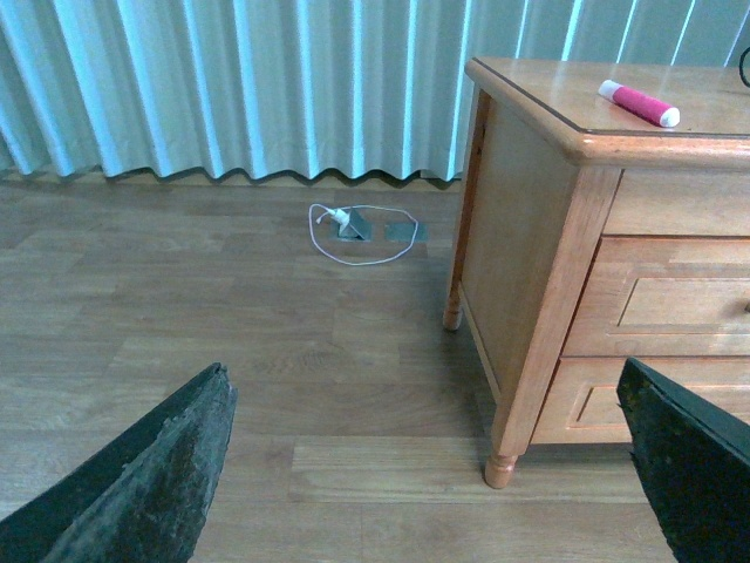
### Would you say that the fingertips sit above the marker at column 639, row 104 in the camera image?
no

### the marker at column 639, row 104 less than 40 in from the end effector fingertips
yes

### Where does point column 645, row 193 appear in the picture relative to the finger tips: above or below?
above

